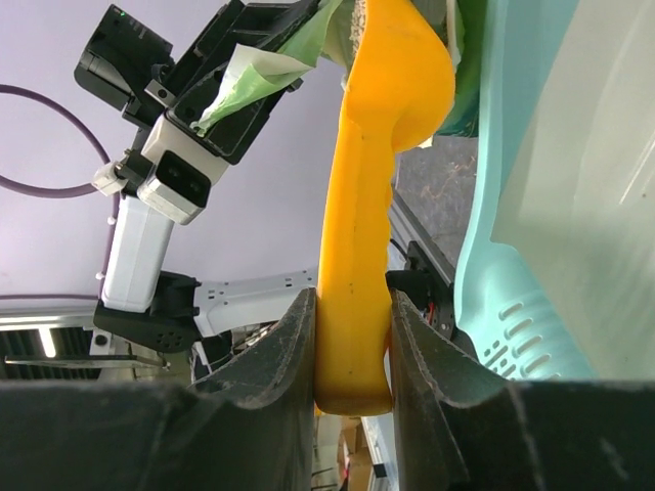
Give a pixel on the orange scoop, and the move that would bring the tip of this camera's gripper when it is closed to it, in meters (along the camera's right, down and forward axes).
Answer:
[358,256], offset (0.000, -0.015, -0.014)

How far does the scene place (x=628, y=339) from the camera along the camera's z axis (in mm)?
301

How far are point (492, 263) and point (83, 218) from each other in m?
0.795

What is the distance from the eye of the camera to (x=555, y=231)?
0.328 metres

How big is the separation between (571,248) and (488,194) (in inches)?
4.59

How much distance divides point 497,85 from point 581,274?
194 mm

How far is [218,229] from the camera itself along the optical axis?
0.913 metres

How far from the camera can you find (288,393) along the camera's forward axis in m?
0.073

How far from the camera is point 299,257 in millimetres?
976

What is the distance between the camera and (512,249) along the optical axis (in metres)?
0.299

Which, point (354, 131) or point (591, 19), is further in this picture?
point (591, 19)

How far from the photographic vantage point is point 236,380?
0.077 meters

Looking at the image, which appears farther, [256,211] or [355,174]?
[256,211]

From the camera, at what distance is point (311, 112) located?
818mm

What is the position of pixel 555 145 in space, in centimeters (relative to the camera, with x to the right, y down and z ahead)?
(15.4, -6.7, 28.6)

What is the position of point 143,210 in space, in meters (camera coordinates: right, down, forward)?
(-0.184, -0.036, 0.459)

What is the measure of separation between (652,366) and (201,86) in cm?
36.1

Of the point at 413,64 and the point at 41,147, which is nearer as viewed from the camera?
the point at 413,64
